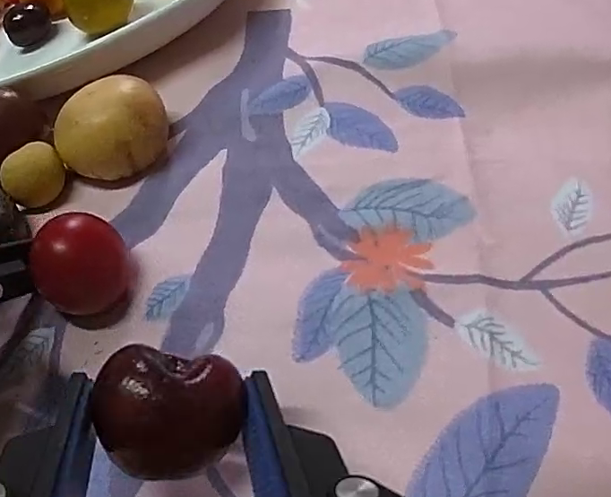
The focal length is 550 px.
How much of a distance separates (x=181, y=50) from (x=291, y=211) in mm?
125

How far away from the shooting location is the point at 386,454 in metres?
0.126

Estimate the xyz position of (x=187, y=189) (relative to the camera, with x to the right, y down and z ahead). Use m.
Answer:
(-0.042, -0.021, 0.196)

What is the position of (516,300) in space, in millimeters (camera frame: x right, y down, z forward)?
(60, 14, 146)

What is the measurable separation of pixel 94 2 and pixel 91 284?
0.570ft

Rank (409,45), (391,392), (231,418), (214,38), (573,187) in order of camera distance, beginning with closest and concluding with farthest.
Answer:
(231,418) < (391,392) < (573,187) < (409,45) < (214,38)

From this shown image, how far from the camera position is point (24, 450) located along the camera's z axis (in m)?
0.081

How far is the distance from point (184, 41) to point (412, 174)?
0.147 m

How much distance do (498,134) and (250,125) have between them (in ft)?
0.314

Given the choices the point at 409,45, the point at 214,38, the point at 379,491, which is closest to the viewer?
the point at 379,491

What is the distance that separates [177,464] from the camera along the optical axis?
0.345 feet

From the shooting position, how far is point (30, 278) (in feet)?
0.505

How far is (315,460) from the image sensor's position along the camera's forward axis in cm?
8.9

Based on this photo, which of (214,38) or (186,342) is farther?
(214,38)

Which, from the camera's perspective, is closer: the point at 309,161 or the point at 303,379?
the point at 303,379

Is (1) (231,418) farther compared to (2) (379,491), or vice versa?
(1) (231,418)

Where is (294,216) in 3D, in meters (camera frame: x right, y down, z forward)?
(-0.004, -0.010, 0.180)

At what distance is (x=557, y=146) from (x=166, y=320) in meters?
0.146

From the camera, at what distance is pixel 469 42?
22.1cm

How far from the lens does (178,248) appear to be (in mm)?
179

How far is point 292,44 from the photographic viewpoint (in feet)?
0.801

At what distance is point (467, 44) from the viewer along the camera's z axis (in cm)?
22.0

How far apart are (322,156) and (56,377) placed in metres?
0.118
